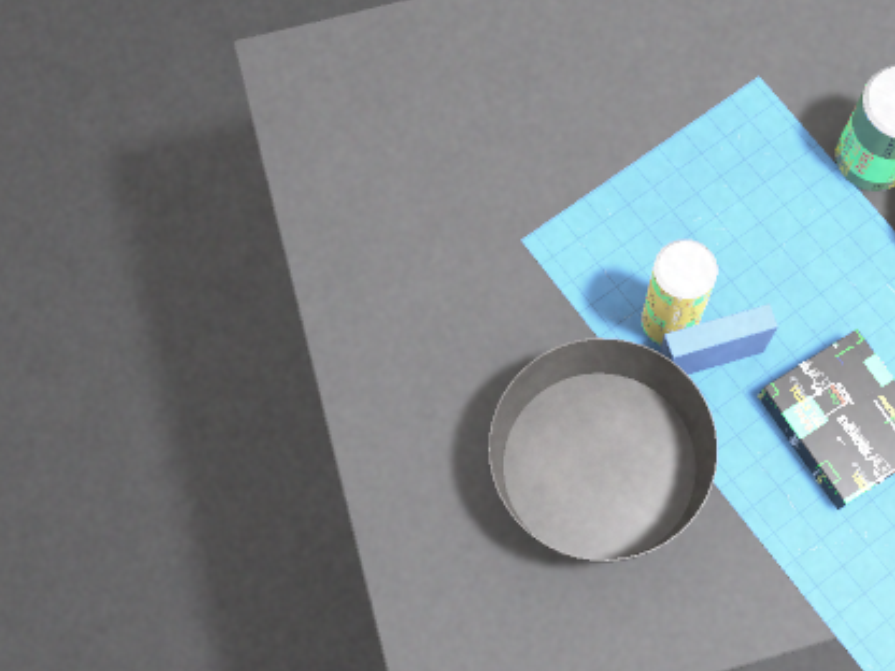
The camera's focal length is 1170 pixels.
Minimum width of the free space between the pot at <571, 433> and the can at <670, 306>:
1.3 in
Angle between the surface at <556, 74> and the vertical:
90°
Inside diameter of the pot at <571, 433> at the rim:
7.6 in
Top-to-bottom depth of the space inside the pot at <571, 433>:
2.8 in
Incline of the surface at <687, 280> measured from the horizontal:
2°
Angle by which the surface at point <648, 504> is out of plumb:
90°
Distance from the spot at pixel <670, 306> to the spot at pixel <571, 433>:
6.1 in
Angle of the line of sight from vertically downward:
20°
